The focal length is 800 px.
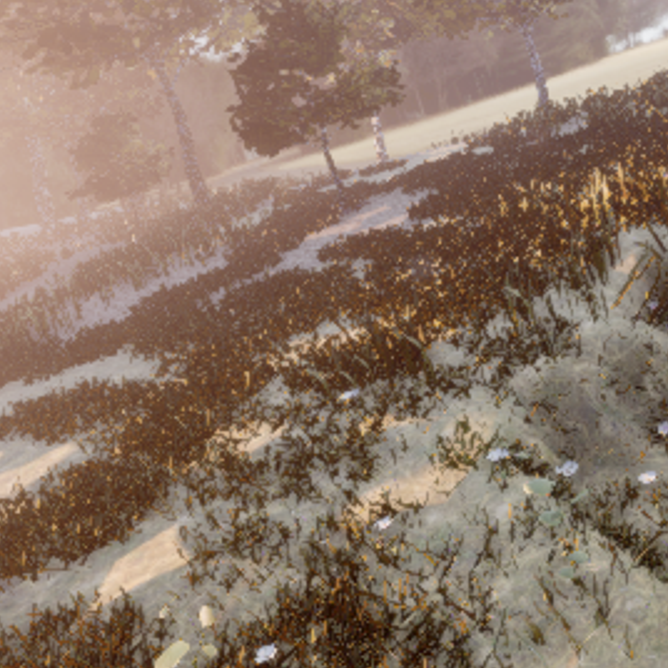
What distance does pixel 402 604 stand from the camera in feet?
28.3

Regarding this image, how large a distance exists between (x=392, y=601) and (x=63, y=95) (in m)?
60.2

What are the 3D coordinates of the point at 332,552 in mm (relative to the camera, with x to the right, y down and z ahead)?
(34, 2376, 9893)

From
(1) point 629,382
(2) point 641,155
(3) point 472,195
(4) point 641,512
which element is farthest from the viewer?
(3) point 472,195

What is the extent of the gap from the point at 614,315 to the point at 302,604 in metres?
7.53

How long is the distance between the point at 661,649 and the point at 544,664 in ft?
3.19

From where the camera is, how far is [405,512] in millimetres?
10440

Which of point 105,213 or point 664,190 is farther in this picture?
point 105,213

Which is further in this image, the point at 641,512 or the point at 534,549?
the point at 641,512

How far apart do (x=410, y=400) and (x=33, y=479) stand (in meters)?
7.62

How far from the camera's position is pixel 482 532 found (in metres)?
9.48

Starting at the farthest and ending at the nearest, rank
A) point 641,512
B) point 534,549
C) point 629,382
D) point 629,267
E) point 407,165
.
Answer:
point 407,165 → point 629,267 → point 629,382 → point 641,512 → point 534,549

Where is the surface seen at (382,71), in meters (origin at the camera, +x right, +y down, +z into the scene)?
(1.99, -10.71, 30.94)

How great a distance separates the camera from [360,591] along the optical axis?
8943 millimetres

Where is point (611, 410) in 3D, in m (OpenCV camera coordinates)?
(4.09, 1.03, 11.87)

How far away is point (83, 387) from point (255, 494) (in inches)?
386

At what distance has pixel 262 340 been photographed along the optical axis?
18.7 metres

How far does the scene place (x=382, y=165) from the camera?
136ft

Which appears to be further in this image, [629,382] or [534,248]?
[534,248]

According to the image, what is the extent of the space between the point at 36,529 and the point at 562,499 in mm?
8321

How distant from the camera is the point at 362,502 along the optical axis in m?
11.0

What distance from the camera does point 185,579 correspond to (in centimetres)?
1097

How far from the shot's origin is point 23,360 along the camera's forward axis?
87.2 feet
